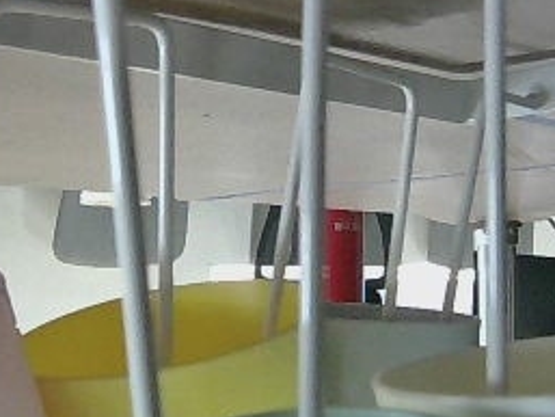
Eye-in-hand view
which one is more distant the point at (497, 357) or the point at (268, 57)
the point at (268, 57)

Is it the case that the point at (309, 83) lies farther from the camera than the point at (476, 370)? Write 1 for yes and 0 for no.
0

is the point at (495, 402) nearer to camera compared to the point at (85, 139)
Write 1 for yes and 0 for no.
1

Give me the range from the camera to the point at (85, 381). Use centimetres.
approx. 20.5 cm

Estimate the distance that separates the point at (309, 83) and the point at (497, 357). Use centimetres.
approx. 6.4 cm

